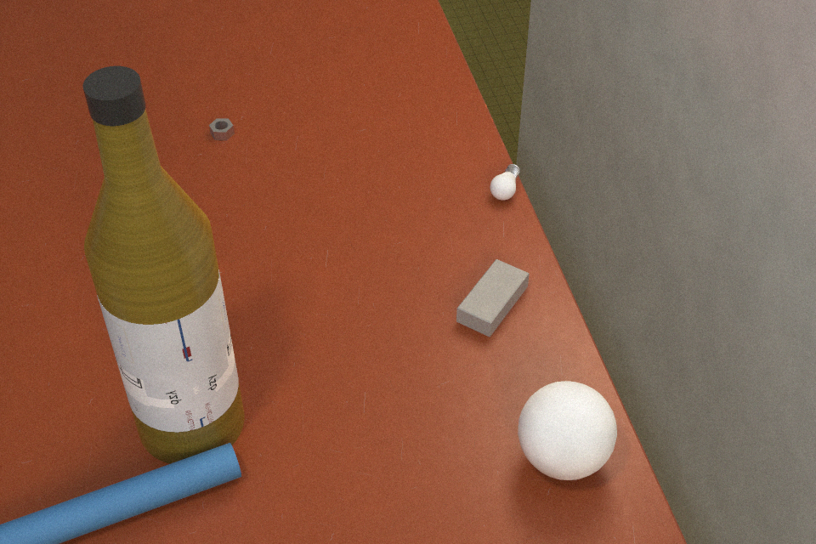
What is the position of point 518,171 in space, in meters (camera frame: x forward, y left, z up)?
(0.980, -0.096, 0.088)

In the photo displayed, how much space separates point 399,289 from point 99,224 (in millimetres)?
309

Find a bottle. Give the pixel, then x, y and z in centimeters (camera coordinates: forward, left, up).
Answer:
(158, 284), at (65.5, 14.5, -0.7)

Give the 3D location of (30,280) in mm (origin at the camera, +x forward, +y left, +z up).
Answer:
(910, 305, -7)

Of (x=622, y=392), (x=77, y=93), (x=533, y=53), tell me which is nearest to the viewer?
(x=77, y=93)

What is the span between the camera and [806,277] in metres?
0.935

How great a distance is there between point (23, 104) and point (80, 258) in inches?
8.83

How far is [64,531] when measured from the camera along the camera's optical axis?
0.730m

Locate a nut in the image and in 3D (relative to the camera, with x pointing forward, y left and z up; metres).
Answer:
[222,129], at (1.025, 0.169, 0.129)

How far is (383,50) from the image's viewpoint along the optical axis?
3.695ft

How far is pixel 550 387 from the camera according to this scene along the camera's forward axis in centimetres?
76.0

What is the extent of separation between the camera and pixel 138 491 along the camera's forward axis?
744 millimetres

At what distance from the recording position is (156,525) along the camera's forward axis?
754mm

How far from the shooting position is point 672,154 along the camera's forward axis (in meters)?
1.160

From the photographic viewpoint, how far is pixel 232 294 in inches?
35.38

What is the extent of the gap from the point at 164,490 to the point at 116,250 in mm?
188

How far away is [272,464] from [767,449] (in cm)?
51.3

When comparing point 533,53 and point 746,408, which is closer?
point 746,408

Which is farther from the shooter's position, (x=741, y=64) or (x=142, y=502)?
(x=741, y=64)
